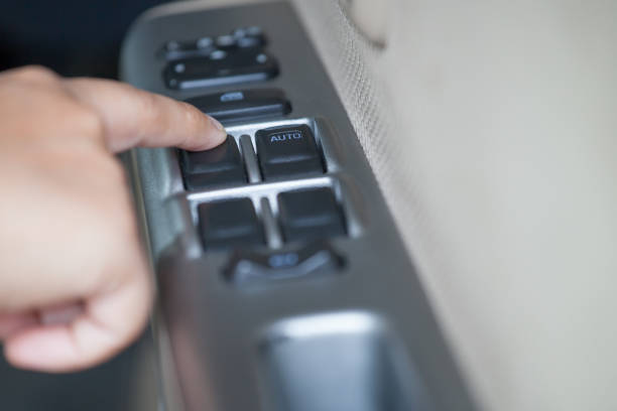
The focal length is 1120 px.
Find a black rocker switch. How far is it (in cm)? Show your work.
Pixel: (221, 69)
Edge pixels: (163, 76), (276, 62)
Apparent size = √((276 − 163)² + (76 − 62)²) = 114 px
Physical size ≈ 4.3 cm
Distance = focal length × physical size / apparent size = 1120 × 4.3 / 114 = 42.2 cm
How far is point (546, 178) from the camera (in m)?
0.296
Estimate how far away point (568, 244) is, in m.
0.295
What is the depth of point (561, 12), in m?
0.291
